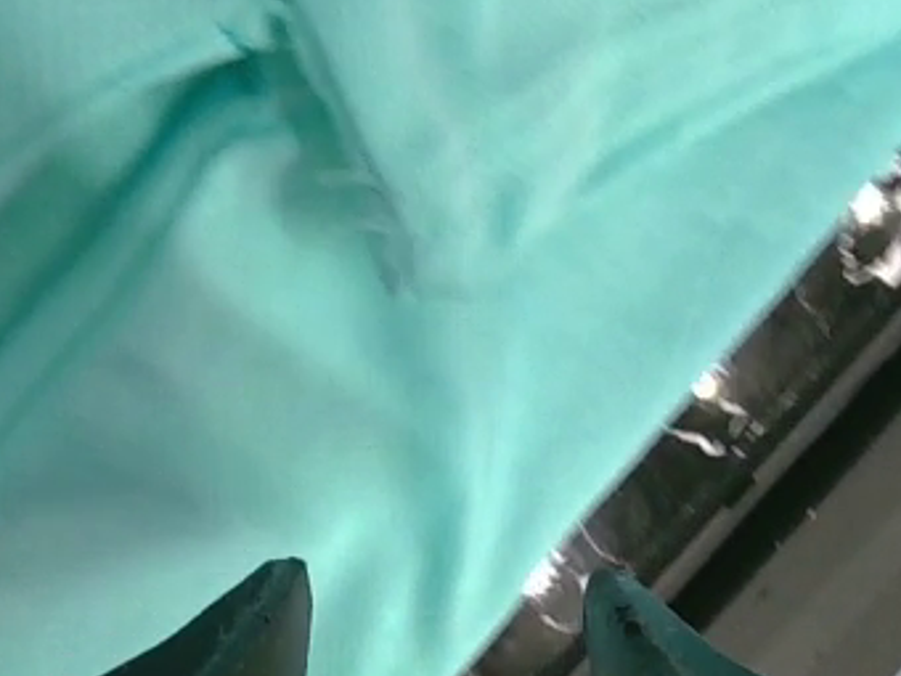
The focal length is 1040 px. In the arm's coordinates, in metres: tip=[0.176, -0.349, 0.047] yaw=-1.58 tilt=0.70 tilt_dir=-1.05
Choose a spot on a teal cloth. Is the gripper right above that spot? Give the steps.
Teal cloth: at (133, 205)
Going straight down, the gripper lands at: (342, 497)
Gap right in the image ~ -0.028 m
Gap up in the image ~ 0.054 m
Image right, in the arm's axes = (cos(yaw), sin(yaw)) = (cos(-1.58), sin(-1.58)) = (-0.009, -1.000)
Image up, in the arm's axes = (-sin(yaw), cos(yaw)) = (1.000, -0.009)
Move = gap right * image right + gap up * image up = -0.028 * (-0.009, -1.000) + 0.054 * (1.000, -0.009) = (0.054, 0.028) m
New position = tip + move = (0.176, -0.349) + (0.054, 0.028) = (0.230, -0.321) m
Length of the move = sqrt(0.054**2 + 0.028**2) = 0.061 m
Lined up (within 0.02 m)? 0.061 >= 0.02, so no
